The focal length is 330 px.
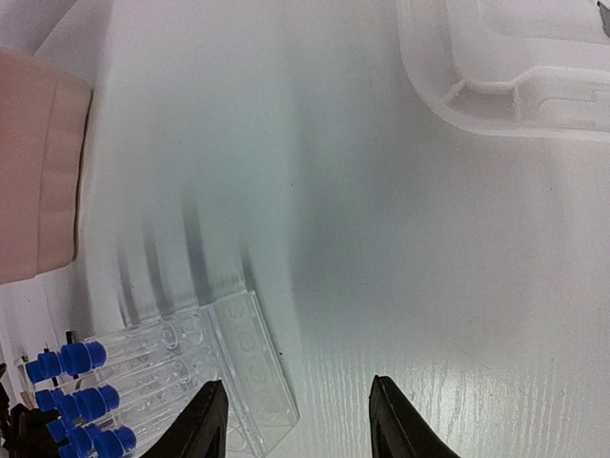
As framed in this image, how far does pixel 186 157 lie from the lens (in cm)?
18.1

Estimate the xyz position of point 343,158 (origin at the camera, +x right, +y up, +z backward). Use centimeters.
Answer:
(2.0, 3.1, -13.9)

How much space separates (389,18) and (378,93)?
40mm

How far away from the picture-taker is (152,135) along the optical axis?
0.640 feet

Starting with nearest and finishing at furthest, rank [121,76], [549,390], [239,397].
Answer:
[549,390] < [239,397] < [121,76]

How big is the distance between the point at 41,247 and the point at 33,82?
13.1cm

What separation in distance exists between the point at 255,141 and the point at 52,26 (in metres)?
0.447

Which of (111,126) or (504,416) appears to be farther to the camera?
(111,126)

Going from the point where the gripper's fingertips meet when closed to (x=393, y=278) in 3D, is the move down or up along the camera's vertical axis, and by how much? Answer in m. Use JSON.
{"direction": "up", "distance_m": 0.032}

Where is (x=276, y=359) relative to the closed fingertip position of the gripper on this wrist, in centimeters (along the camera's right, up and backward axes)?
(-1.0, -1.4, -6.5)

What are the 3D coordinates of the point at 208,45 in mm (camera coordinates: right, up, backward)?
(-55, 112, -173)

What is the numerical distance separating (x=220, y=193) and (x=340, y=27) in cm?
10.5

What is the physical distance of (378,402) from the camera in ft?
0.270

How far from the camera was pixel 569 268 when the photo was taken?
3.85 inches

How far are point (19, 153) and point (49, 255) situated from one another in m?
0.092

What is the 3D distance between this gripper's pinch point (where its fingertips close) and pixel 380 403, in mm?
27

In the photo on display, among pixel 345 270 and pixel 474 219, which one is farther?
pixel 345 270

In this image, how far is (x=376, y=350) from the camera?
13.5 cm

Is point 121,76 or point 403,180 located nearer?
point 403,180

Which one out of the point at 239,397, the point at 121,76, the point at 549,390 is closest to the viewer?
the point at 549,390

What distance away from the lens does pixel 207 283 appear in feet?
0.579

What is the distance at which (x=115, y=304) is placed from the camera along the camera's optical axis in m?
0.222

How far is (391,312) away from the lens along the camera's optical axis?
132 millimetres

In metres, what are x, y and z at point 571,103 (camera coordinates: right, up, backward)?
(0.107, 0.049, -0.090)

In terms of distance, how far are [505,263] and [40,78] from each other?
0.311m

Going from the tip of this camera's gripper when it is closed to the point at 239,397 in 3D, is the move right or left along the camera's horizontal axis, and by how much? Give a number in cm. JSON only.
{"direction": "left", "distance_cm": 3.3}

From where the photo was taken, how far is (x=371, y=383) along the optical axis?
13.6cm
